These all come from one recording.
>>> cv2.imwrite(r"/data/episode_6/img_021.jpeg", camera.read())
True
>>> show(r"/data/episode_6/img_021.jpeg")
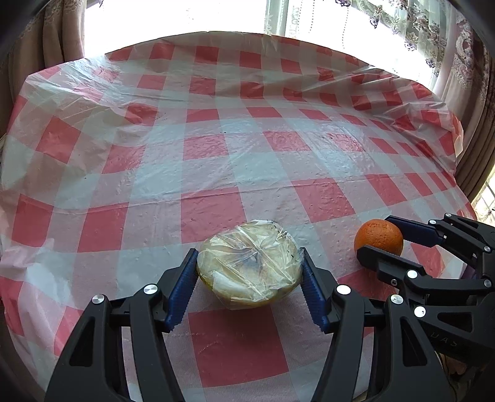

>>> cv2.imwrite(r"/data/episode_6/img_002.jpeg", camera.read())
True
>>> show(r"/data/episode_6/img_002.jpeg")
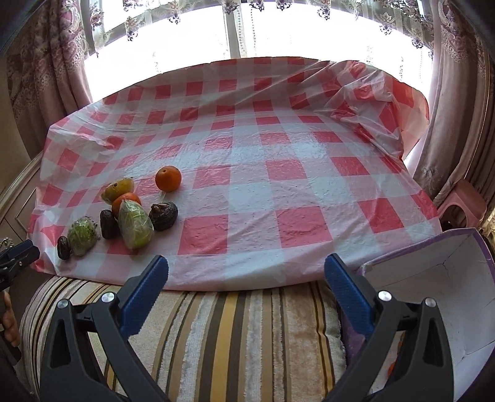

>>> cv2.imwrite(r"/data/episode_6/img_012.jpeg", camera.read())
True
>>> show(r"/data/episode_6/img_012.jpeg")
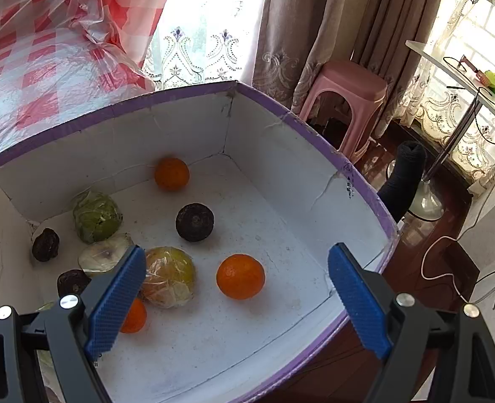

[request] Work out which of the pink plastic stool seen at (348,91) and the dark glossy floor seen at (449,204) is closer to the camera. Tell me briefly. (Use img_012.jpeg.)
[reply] The pink plastic stool, I think.
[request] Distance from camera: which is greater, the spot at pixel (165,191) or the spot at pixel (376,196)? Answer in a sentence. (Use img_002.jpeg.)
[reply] The spot at pixel (165,191) is the farther one.
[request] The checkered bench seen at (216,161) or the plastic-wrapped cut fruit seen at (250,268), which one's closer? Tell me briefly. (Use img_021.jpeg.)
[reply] The plastic-wrapped cut fruit, I think.
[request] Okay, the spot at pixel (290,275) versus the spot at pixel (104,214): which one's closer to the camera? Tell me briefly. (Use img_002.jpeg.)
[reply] Should be the spot at pixel (290,275).
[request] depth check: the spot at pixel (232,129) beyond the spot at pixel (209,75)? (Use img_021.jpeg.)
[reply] No.
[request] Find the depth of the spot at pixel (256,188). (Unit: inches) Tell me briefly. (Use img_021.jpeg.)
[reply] Depth: 7.4 inches.
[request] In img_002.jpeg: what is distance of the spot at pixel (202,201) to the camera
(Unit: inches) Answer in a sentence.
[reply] It's 10.0 inches away.
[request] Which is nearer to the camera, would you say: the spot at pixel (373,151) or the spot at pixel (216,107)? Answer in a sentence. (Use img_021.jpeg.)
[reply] That would be the spot at pixel (373,151).
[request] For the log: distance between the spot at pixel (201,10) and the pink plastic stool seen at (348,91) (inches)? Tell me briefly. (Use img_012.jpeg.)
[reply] ~26.2 inches
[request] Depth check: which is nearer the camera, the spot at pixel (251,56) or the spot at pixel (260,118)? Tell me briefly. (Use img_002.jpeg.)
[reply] The spot at pixel (260,118), by the look of it.
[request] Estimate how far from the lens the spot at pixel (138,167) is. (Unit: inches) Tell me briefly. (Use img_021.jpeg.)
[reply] About 7.9 inches from the camera.
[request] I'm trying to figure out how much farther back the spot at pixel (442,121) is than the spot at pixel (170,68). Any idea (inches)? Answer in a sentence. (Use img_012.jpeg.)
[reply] Depth difference is 9.1 inches.
